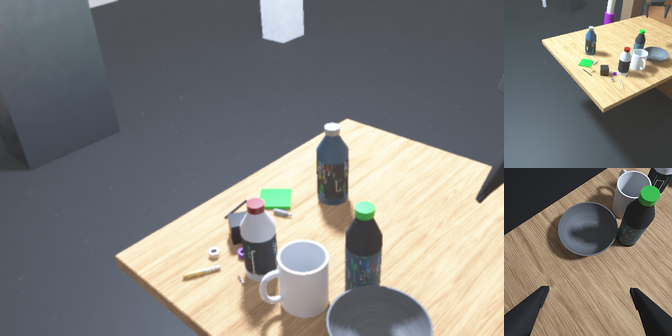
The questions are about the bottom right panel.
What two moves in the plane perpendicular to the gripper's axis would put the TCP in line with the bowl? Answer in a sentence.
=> The planar move that aligns the end effector with the bowl is 0.9 cm to the left and 0.6 cm up.
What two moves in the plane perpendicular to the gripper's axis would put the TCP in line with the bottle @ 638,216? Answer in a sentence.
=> The planar move that aligns the end effector with the bottle @ 638,216 is 8.5 cm to the right and 6.2 cm up.
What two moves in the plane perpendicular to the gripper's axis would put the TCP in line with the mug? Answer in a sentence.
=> The planar move that aligns the end effector with the mug is 10.7 cm to the right and 11.0 cm up.
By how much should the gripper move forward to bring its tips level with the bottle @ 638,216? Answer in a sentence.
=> The fingertips would come level with the bottle @ 638,216 after a forward move of 12.3 cm.
